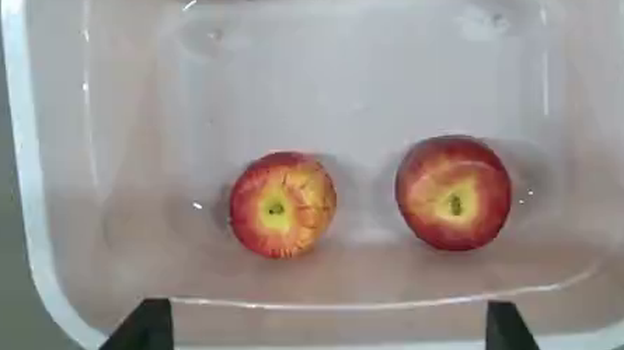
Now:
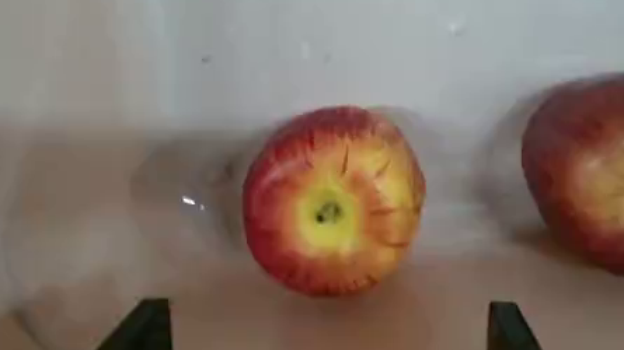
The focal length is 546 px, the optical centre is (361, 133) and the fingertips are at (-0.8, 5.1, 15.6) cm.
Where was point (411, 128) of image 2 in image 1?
[332, 165]
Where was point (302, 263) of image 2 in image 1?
[260, 237]
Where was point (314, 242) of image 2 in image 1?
[267, 225]
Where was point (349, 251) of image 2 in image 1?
[287, 230]
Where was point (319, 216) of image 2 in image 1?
[270, 211]
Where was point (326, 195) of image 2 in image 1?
[274, 199]
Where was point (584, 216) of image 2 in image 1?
[413, 214]
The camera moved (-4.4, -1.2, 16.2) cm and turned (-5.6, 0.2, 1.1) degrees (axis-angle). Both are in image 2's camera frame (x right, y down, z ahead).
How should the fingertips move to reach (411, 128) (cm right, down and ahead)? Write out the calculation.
Match in image 1: (332, 165)
Lens distortion: small
With the camera's turn undone = (332, 165) rotated by (5.6, -0.2, -1.1) degrees = (330, 112)
Disparity in x = 330 − 411 = -81 px
Pixels from centre = 330 − 361 = -31 px
Depth = (focal length × move right − pixels from centre × move ahead) / disparity = (546 × (-4.4) − (-31) × 16.2) / (-81) = (-2402.4 − (-502.2)) / (-81) = -1900.2 / (-81) = 23.5 cm
Right of the camera = (x − centre x) × depth / focal length = (411 − 361) × 23.5 / 546 = 2.2 cm
Down from the camera = (y − centre y) × depth / focal length = (128 − 133) × 23.5 / 546 = -0.2 cm
Offset = (right, down, depth) − fingertips = (2.2, -0.2, 23.5) − (-0.8, 5.1, 15.6) = (3.0, -5.3, 7.9) cm
Would the fingertips close on that exact spot? no
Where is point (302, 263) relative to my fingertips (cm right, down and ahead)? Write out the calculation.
Match in image 1: (260, 237)
Lens distortion: small
With the camera's turn undone = (260, 237) rotated by (5.6, -0.2, -1.1) degrees = (261, 184)
Disparity in y = 184 − 263 = -79 px
Pixels from centre = 184 − 133 = 51 px
Depth = (focal length × move down − pixels from centre × move ahead) / disparity = (546 × (-1.2) − 51 × 16.2) / (-79) = (-655.2 − 826.2) / (-79) = -1481.4 / (-79) = 18.8 cm
Right of the camera = (x − centre x) × depth / focal length = (302 − 361) × 18.8 / 546 = -2.0 cm
Down from the camera = (y − centre y) × depth / focal length = (263 − 133) × 18.8 / 546 = 4.5 cm
Offset = (right, down, depth) − fingertips = (-2.0, 4.5, 18.8) − (-0.8, 5.1, 15.6) = (-1.2, -0.6, 3.2) cm
Would the fingertips close on that exact spot? no
